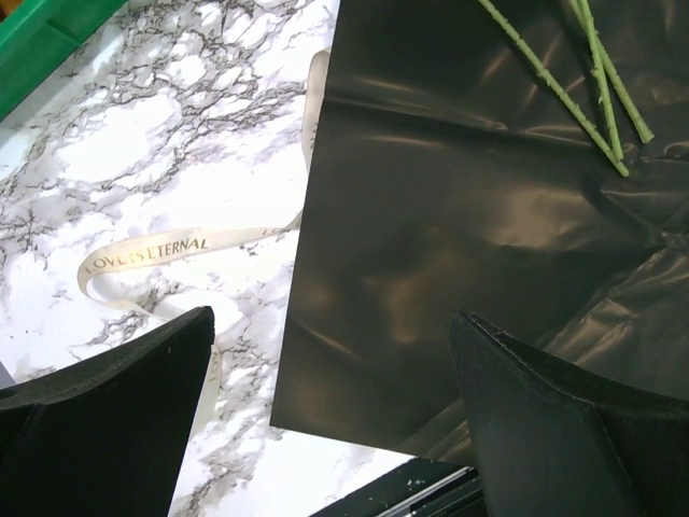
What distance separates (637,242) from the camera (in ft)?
1.008

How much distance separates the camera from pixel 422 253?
32.4 centimetres

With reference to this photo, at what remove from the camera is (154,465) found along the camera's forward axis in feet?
0.346

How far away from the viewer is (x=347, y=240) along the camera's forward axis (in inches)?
12.98

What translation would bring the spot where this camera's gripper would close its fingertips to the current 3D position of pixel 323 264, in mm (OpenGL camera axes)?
(-12, 18, -184)

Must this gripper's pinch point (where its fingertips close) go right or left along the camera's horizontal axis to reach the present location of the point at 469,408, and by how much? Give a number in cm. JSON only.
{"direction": "right", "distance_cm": 4.4}

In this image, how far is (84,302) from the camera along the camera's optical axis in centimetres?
35.9

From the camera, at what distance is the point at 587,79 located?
11.77 inches

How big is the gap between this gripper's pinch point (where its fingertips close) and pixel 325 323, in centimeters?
19.0

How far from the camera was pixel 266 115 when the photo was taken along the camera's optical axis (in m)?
0.328

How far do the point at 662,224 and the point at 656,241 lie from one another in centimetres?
1.3

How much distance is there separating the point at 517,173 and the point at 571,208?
4.7 centimetres

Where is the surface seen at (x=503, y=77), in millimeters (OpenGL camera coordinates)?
(114, 136, -305)

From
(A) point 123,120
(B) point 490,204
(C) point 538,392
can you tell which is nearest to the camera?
(C) point 538,392

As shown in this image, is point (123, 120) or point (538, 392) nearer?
point (538, 392)

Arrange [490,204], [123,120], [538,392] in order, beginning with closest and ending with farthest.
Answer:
[538,392] → [490,204] → [123,120]

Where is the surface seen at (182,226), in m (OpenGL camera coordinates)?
(-0.135, 0.030, -0.344)

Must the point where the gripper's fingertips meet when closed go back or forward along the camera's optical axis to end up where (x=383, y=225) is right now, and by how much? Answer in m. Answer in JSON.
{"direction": "forward", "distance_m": 0.176}

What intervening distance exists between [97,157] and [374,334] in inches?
10.64

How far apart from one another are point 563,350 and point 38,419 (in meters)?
0.334

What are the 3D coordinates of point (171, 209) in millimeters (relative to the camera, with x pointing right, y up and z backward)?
(-144, 44, -344)

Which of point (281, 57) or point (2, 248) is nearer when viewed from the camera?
point (281, 57)

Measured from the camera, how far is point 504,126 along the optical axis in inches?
12.17

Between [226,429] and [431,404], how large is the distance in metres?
0.173

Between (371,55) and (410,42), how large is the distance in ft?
0.098

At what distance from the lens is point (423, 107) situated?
0.313 m
